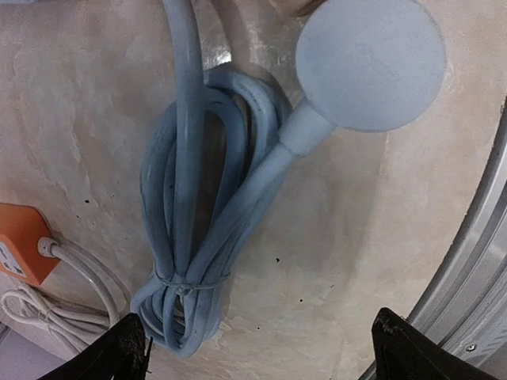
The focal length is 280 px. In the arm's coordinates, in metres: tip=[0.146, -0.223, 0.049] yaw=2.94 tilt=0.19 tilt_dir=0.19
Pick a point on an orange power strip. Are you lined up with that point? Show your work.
Orange power strip: at (24, 226)
Spot straight below the gripper: (272, 250)
Gap right in the image ≈ -0.159 m
Gap up in the image ≈ 0.004 m
Image right, in the arm's axes = (cos(yaw), sin(yaw)) = (cos(2.94), sin(2.94)) = (-0.980, 0.200)
Image up, in the arm's axes = (-sin(yaw), cos(yaw)) = (-0.200, -0.980)
Move = gap right × image right + gap up × image up = -0.159 × (-0.980, 0.200) + 0.004 × (-0.200, -0.980) = (0.155, -0.036) m
New position = tip + move = (0.146, -0.223) + (0.155, -0.036) = (0.301, -0.259) m
Distance to move = √(0.155² + (-0.036)²) = 0.159 m
Lined up (within 0.02 m)? 0.159 ≥ 0.02, so no
